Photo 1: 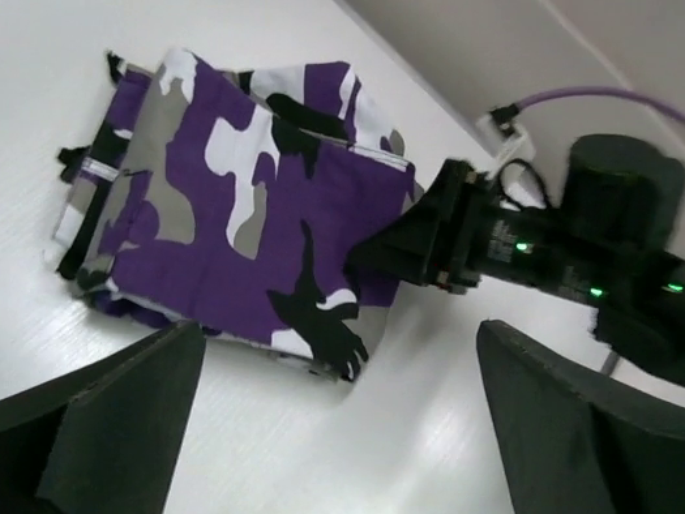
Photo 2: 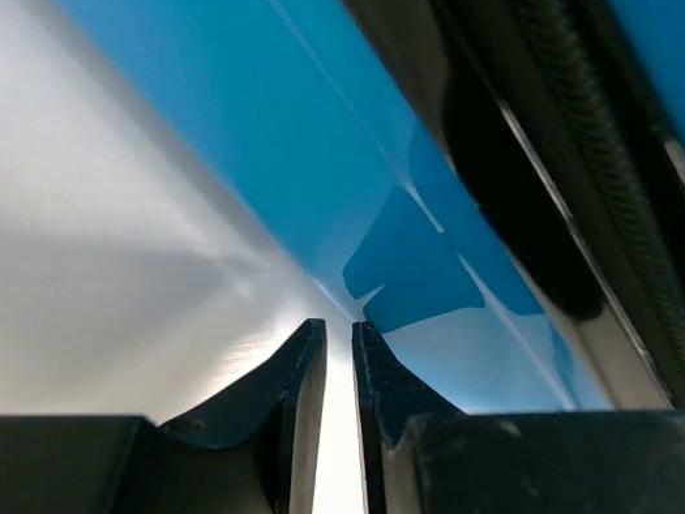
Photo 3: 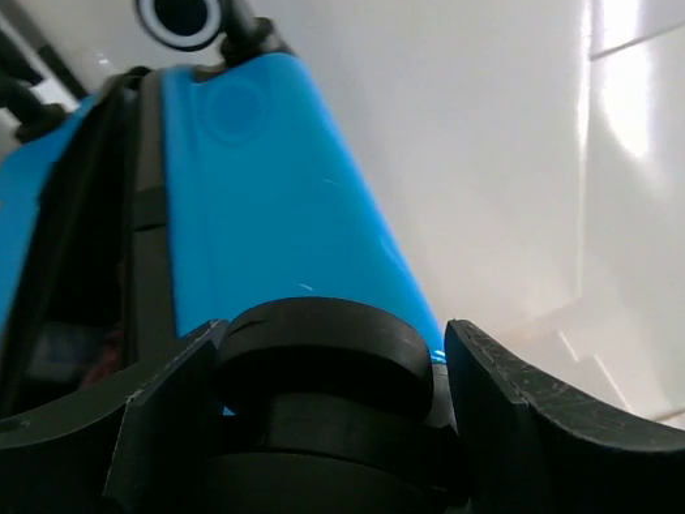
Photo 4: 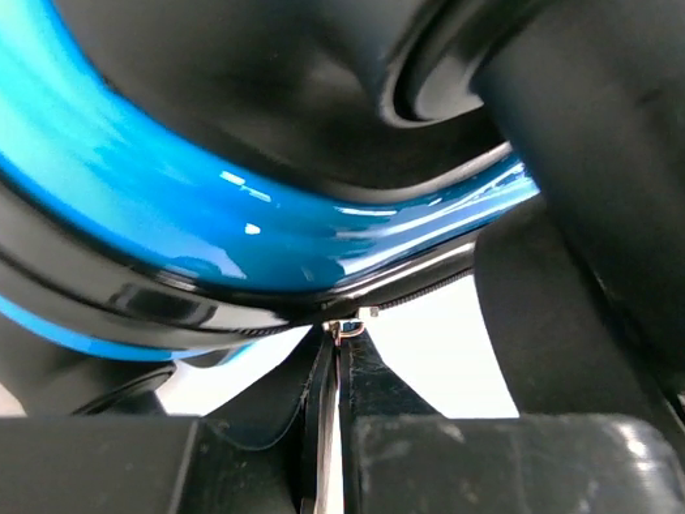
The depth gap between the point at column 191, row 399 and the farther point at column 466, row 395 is 9.6 cm.
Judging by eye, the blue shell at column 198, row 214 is 9.1 cm from the camera.
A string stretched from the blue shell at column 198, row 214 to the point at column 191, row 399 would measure 14.0 cm.
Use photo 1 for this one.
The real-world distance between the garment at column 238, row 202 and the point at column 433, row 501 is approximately 30.6 cm.
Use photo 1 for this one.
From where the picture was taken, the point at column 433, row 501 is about 43.8 cm away.
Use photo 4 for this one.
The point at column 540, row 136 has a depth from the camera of 6.7 cm.
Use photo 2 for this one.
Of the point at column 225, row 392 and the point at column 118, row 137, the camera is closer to the point at column 225, row 392.
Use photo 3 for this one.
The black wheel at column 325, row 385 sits 11.9 cm from the camera.
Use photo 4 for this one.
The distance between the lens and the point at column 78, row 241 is 9.6 cm.
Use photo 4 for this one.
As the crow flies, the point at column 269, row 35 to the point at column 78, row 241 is 5.4 cm.
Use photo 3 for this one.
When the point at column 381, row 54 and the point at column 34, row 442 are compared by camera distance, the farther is the point at column 381, row 54.
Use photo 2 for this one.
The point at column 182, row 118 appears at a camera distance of 12.6 cm.
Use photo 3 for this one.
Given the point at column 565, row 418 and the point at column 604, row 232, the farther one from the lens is the point at column 604, row 232.
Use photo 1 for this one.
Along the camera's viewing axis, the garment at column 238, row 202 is 40.2 cm out.
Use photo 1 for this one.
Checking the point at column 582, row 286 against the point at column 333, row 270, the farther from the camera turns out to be the point at column 333, row 270.
